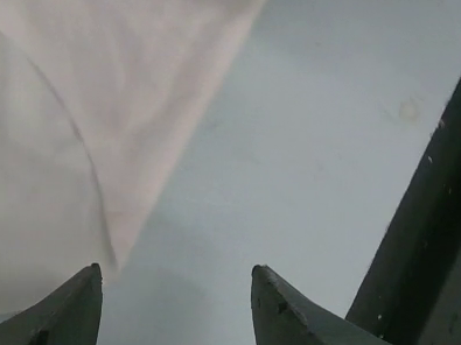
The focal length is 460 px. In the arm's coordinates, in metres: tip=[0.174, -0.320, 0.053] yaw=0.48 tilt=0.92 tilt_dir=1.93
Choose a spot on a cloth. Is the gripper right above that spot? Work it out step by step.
Cloth: at (6, 96)
Going straight down, the gripper lands at: (160, 264)
Error right in the picture ≈ -0.062 m
Error up in the picture ≈ 0.068 m
Picture right, in the arm's axes = (cos(yaw), sin(yaw)) = (cos(0.48), sin(0.48)) = (0.887, 0.462)
Picture up, in the arm's axes = (-sin(yaw), cos(yaw)) = (-0.462, 0.887)
Move = error right · picture right + error up · picture up = -0.062 · (0.887, 0.462) + 0.068 · (-0.462, 0.887) = (-0.086, 0.032) m
New position = tip + move = (0.174, -0.320) + (-0.086, 0.032) = (0.088, -0.288) m
Length of the move = √((-0.086)² + 0.032²) = 0.092 m
Lined up (within 0.02 m)? 0.092 ≥ 0.02, so no
